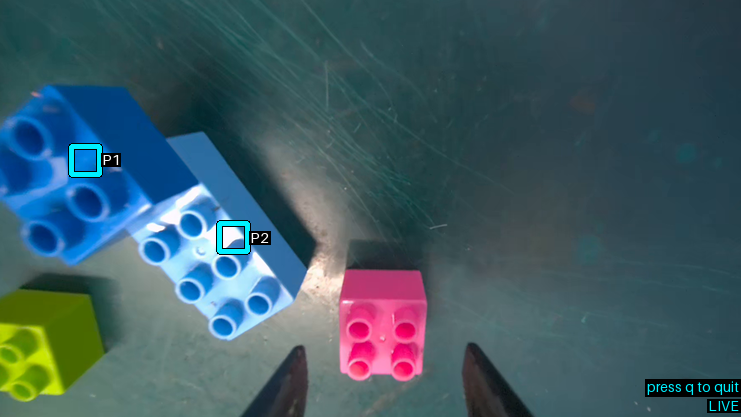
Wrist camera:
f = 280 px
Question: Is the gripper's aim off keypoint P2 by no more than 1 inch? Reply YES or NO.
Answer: NO.

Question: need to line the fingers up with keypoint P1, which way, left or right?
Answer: Left.

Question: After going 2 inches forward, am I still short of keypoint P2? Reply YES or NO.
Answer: NO.

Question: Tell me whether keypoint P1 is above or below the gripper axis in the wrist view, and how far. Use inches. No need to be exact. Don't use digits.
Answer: Up by three inches.

